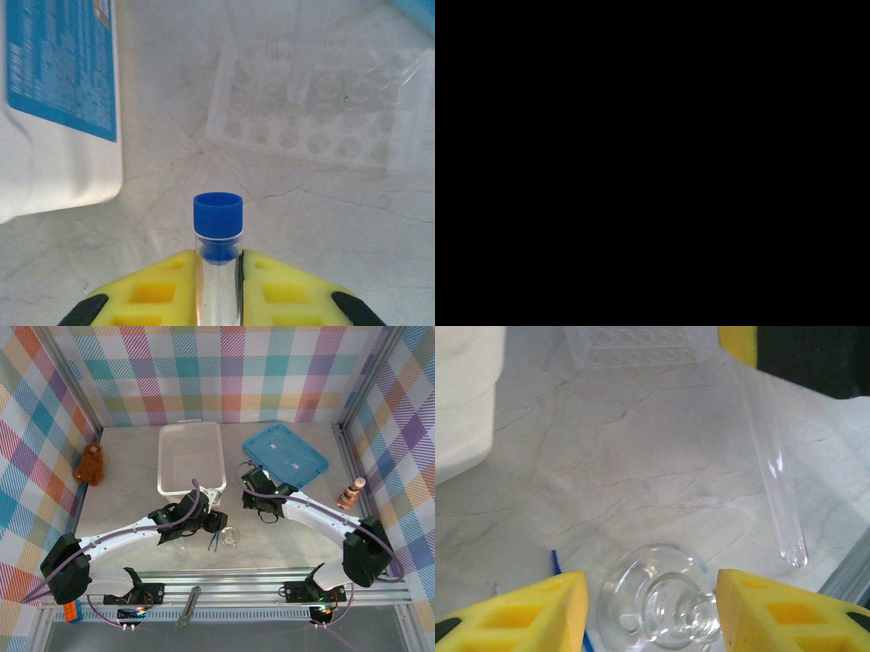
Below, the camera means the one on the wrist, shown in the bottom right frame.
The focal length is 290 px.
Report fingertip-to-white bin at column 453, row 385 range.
88 mm
